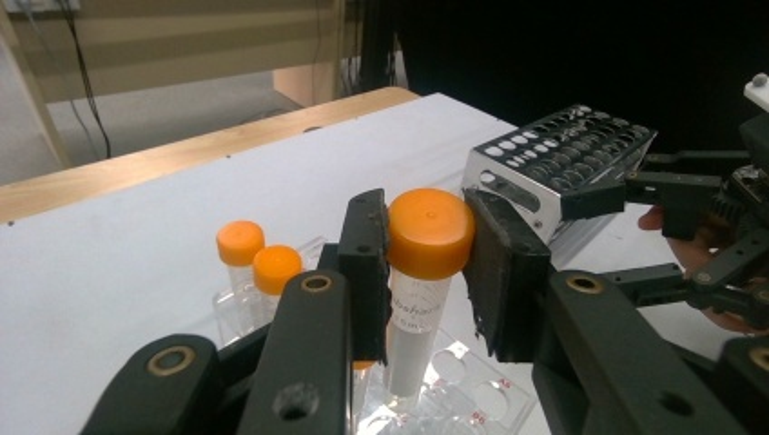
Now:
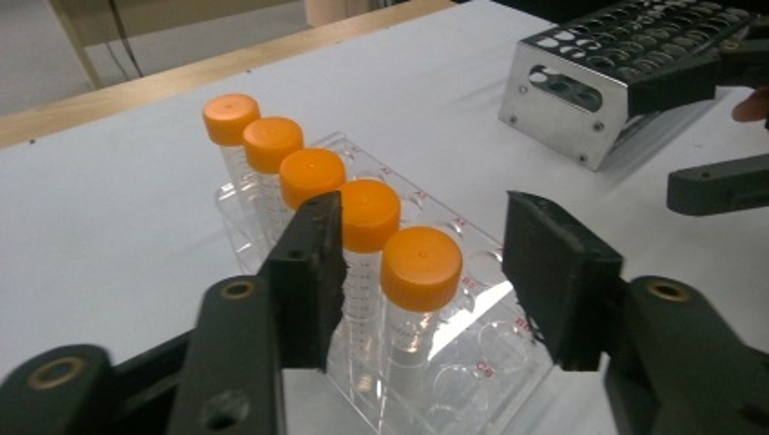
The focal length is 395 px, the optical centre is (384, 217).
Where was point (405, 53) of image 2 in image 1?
[372, 143]
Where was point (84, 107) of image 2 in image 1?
[62, 185]
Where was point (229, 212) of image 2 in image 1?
[224, 312]
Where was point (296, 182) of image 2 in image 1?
hidden
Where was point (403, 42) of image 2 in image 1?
[370, 132]
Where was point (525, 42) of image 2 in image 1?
[476, 150]
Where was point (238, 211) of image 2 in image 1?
[233, 311]
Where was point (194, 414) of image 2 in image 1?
on the gripper
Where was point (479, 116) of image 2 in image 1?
hidden
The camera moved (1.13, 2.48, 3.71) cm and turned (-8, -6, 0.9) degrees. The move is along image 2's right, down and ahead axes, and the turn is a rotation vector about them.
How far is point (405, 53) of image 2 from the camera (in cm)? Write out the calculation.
Same point in image 1: (372, 143)
Lens distortion: small
Without the rotation = (372, 143) rotated by (8, 6, -0.9) degrees = (412, 84)
Parallax in y = 84 - 53 = 31 px
Pixels from centre = 84 - 217 = -133 px
Depth = (focal length * move down - pixels from centre * move ahead) / parallax = (395 * 2.48 - (-133) * 3.71) / 31 = (979.6 - (-493.43)) / 31 = 1473.03 / 31 = 47.5 cm
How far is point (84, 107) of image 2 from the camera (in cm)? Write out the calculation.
Same point in image 1: (62, 185)
Lens distortion: small
Without the rotation = (62, 185) rotated by (8, 6, -0.9) degrees = (120, 138)
Parallax in x = 120 - 84 = 36 px
Pixels from centre = 120 - 384 = -264 px
Depth = (focal length * move right - pixels from centre * move ahead) / parallax = (395 * 1.13 - (-264) * 3.71) / 36 = (446.35 - (-979.44)) / 36 = 1425.79 / 36 = 39.6 cm
